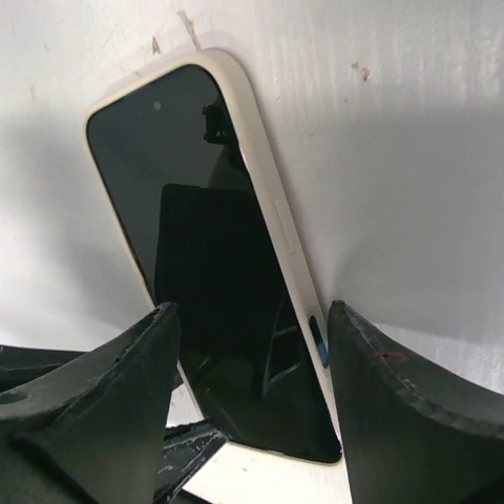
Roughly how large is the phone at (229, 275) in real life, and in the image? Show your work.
Actual span ≈ 14.4 cm
Opposite edges: (153, 74), (299, 457)
Apparent span = √((299 − 153)² + (457 − 74)²) = 410 px
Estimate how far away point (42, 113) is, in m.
0.197
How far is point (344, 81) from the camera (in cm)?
11.9
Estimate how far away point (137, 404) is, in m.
0.095
